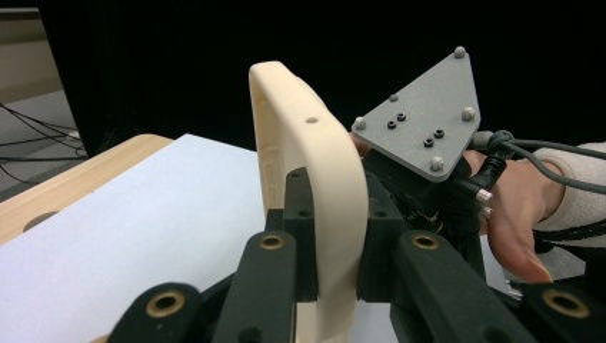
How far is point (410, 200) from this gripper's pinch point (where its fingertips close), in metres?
0.07

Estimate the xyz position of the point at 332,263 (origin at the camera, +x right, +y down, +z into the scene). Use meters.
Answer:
(0.008, 0.024, 0.080)

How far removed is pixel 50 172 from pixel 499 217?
1.84 meters

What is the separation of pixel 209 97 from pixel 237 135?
6.95 inches

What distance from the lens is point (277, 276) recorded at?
6.1cm

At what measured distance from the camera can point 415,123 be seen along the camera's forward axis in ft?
0.52

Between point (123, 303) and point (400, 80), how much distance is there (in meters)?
0.86

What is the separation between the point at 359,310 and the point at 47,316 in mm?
269

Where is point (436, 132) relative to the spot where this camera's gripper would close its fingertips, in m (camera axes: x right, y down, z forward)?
(0.056, -0.026, 0.039)

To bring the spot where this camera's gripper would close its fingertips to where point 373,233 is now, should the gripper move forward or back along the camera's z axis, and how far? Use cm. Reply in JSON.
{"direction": "back", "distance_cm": 3.4}

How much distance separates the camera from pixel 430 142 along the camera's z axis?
14.9 cm

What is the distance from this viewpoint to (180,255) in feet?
1.06

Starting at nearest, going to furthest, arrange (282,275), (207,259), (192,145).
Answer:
(282,275), (207,259), (192,145)

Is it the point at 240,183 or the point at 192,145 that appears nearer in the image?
the point at 240,183

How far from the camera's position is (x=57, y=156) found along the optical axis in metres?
1.58

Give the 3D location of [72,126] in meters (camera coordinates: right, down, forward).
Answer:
(-1.399, -0.274, 1.874)

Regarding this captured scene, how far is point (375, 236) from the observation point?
7.9 cm

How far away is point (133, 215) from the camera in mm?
365

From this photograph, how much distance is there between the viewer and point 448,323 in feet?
0.17

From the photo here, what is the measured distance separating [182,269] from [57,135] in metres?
1.92

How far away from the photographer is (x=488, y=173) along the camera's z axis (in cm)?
16.4

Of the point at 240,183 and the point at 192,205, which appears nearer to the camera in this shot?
the point at 192,205

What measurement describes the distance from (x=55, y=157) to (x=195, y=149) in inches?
59.63

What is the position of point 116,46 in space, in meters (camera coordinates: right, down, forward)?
(-0.688, -0.466, 1.144)

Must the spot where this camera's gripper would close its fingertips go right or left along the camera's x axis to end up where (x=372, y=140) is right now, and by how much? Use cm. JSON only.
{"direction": "right", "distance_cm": 2.7}

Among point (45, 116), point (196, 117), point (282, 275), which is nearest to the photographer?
point (282, 275)

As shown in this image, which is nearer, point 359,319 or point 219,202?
point 359,319
